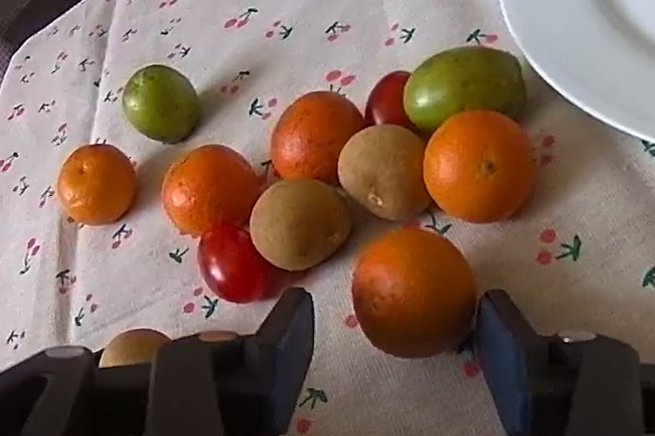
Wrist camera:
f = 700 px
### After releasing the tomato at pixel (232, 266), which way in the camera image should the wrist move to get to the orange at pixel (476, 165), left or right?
right

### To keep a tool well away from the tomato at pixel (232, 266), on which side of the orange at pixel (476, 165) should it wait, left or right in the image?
right

